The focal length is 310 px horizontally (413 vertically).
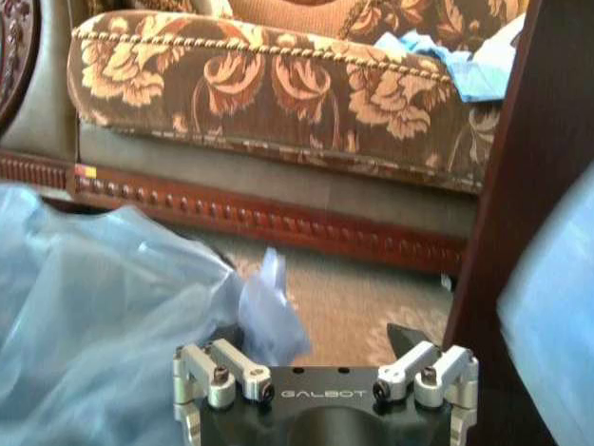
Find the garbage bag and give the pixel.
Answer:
[95, 319]

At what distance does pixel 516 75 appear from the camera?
1.348 feet

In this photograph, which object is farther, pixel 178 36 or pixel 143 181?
pixel 143 181

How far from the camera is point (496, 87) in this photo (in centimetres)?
70.1

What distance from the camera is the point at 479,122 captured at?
69.8cm

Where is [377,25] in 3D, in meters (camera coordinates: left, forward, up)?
(-0.326, 1.250, 0.597)

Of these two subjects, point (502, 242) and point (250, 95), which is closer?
point (502, 242)

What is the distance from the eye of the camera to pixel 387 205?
827 millimetres

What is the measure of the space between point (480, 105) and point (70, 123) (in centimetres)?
100.0

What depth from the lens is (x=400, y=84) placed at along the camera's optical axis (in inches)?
27.38

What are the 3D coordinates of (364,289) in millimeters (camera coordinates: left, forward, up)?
(-195, 888, -144)

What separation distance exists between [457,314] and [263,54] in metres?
0.550

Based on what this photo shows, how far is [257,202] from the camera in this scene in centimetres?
82.6

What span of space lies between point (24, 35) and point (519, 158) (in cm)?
104.5

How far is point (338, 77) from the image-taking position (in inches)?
27.27

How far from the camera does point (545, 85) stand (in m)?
0.391

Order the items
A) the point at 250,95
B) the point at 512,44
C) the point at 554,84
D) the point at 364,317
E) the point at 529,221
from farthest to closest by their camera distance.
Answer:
the point at 512,44 → the point at 364,317 → the point at 250,95 → the point at 529,221 → the point at 554,84

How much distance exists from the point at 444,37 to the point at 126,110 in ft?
3.920
